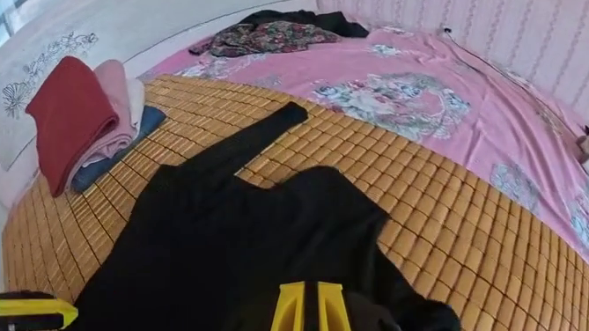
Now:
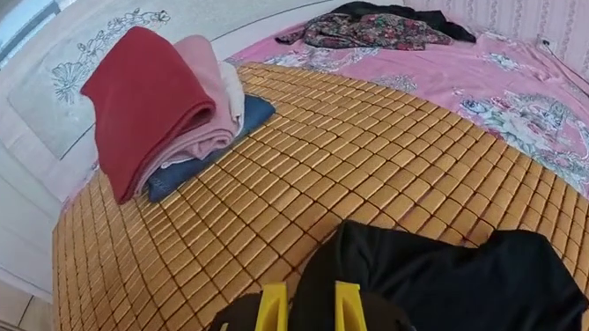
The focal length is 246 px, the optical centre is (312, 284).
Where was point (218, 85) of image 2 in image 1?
[123, 101]
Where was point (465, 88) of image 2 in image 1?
[325, 77]
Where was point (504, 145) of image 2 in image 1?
[340, 116]
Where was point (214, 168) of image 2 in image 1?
[120, 164]
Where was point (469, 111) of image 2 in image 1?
[319, 95]
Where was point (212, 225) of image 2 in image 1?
[114, 203]
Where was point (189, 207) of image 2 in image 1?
[101, 193]
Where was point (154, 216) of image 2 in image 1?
[79, 205]
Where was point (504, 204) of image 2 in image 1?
[318, 157]
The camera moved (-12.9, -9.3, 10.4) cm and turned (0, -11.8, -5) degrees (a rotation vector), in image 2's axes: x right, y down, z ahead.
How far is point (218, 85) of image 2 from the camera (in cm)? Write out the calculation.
Same point in image 1: (123, 101)
Lens distortion: too large to triangulate
Depth by eye: about 28.5 cm
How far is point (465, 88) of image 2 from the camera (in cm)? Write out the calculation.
Same point in image 1: (325, 77)
Lens distortion: too large to triangulate
Depth by eye: about 33.4 cm
